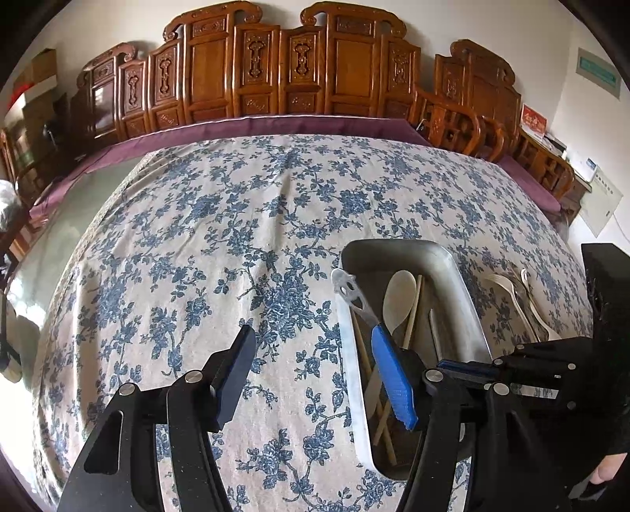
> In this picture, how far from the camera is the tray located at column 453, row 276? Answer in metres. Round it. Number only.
0.22
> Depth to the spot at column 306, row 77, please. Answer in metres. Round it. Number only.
0.89
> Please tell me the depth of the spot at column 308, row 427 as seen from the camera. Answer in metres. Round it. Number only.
0.17
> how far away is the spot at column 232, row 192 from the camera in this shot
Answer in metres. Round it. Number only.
0.36
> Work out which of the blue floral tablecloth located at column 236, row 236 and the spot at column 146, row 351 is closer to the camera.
spot at column 146, row 351
